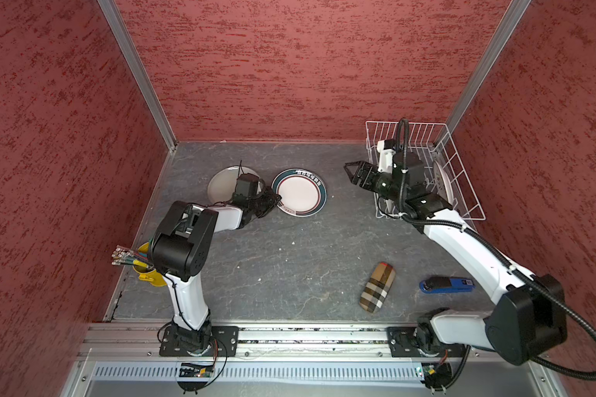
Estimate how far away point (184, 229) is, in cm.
57.3
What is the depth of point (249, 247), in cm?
93.3
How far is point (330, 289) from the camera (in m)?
0.846
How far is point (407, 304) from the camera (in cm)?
82.3
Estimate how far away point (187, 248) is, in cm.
50.8
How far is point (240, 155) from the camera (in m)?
1.215
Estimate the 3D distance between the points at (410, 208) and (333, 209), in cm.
45.3
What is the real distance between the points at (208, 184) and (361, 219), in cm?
58.9
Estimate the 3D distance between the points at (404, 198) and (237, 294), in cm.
55.9
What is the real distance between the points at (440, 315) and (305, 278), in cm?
37.7
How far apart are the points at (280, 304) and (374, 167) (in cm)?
48.0
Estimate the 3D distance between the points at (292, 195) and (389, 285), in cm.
42.6
